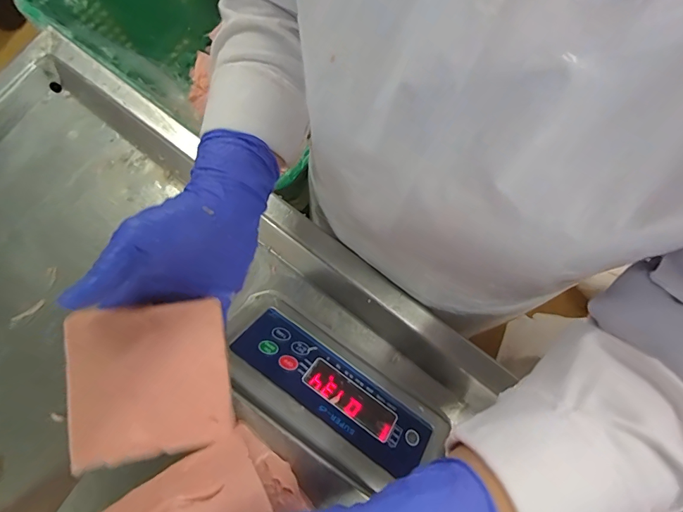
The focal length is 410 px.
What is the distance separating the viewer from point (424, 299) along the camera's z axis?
0.414 meters

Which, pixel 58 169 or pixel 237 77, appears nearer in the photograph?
pixel 237 77

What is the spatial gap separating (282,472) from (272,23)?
0.317 metres

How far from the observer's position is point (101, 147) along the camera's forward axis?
1.628 feet

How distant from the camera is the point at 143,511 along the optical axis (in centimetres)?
21.4

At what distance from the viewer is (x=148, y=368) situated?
9.81 inches

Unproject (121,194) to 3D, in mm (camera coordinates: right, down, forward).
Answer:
(-262, -73, 483)

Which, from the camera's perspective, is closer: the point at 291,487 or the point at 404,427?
the point at 291,487

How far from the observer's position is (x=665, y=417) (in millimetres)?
189

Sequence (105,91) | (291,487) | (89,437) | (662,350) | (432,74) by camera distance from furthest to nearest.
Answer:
(105,91)
(291,487)
(89,437)
(662,350)
(432,74)

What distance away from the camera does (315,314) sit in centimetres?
44.4

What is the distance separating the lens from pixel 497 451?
0.621 ft

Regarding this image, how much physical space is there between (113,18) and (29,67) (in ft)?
1.164

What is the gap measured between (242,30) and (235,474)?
299mm

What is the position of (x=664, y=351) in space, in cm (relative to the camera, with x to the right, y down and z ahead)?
(16.4, 4.9, 20.6)

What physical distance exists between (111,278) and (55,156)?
359 millimetres

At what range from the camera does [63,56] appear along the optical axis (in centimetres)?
49.0

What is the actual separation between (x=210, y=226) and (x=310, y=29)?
0.440ft

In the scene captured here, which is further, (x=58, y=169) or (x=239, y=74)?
(x=58, y=169)

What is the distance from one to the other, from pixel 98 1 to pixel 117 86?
0.389 m

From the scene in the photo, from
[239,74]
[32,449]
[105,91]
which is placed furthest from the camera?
[105,91]

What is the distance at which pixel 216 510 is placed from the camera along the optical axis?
204 millimetres

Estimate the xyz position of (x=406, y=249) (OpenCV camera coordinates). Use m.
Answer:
(0.051, -0.005, 0.315)
